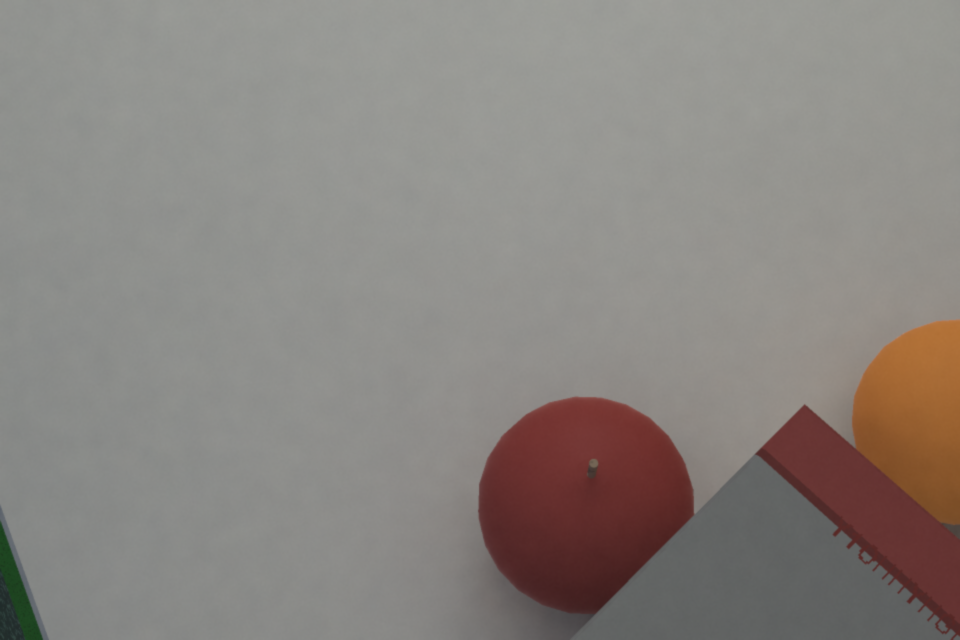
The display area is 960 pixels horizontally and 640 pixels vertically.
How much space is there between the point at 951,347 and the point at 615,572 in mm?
122

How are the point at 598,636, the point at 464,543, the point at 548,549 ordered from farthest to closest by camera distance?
the point at 464,543 → the point at 548,549 → the point at 598,636

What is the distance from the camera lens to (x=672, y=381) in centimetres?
47.1

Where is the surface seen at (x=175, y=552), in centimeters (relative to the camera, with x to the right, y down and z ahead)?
(-9.8, 7.5, 44.9)

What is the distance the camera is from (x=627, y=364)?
47.4 centimetres

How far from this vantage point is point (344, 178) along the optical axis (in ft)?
1.656

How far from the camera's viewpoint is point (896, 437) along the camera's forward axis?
41.4cm

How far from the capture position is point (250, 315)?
1.584ft

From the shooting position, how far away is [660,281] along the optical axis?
19.15 inches

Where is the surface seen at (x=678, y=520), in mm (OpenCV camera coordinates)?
(58, 58, 403)

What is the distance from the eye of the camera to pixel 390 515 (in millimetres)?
453

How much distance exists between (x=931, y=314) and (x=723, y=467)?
0.307ft

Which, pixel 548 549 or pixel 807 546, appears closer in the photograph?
pixel 807 546

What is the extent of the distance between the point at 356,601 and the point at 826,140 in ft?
0.778

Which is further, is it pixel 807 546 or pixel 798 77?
pixel 798 77

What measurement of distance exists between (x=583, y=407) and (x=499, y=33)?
0.594 ft

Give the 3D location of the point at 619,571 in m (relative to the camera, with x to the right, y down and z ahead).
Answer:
(0.040, 0.072, 0.395)

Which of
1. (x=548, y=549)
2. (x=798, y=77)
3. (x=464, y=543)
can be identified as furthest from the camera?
(x=798, y=77)

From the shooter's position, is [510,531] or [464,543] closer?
[510,531]

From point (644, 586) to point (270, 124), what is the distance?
32.9 cm

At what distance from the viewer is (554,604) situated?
409 mm

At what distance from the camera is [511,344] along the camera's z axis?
477 millimetres

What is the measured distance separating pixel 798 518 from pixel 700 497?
22.8cm
